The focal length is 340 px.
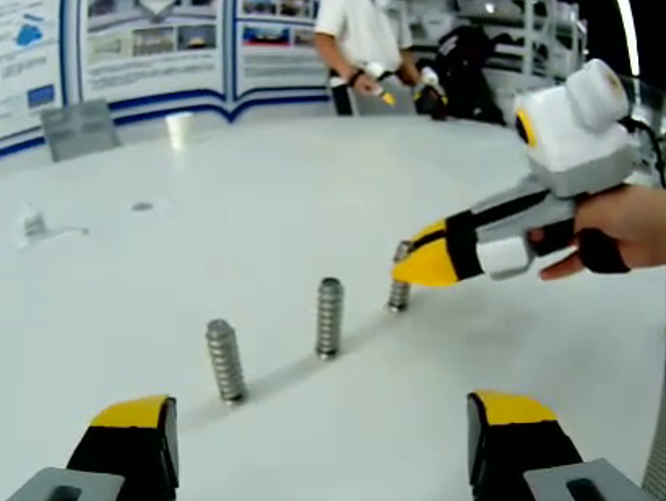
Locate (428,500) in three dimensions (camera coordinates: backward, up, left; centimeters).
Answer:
(-13.5, -12.5, -4.9)

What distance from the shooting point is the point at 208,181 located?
556 millimetres

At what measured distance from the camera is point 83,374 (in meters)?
0.18

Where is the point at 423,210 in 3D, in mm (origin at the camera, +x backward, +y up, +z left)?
(-467, 55, -126)

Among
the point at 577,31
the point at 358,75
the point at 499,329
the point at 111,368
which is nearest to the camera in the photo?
the point at 111,368

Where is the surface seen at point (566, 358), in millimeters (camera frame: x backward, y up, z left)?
(-215, -86, -182)

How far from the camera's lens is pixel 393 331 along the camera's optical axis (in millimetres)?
252

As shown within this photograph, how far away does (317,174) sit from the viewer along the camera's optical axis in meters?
0.60

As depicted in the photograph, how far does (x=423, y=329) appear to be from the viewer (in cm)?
25.3

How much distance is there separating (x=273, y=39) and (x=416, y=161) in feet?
6.54

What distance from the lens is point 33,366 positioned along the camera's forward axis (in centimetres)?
17.6

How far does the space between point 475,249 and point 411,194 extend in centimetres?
33.1

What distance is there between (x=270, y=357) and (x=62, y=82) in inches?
83.94

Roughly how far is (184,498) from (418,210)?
42.8 centimetres

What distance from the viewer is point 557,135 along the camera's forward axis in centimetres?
15.8

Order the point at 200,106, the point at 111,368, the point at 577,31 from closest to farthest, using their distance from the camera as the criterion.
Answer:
1. the point at 111,368
2. the point at 200,106
3. the point at 577,31

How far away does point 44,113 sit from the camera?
115.2 centimetres

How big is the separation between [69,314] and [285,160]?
52.2 centimetres

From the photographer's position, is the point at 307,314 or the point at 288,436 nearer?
the point at 288,436

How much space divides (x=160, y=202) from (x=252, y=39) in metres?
2.09

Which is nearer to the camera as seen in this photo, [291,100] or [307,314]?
[307,314]

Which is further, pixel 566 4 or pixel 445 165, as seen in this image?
pixel 566 4

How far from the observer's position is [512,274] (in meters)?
0.19
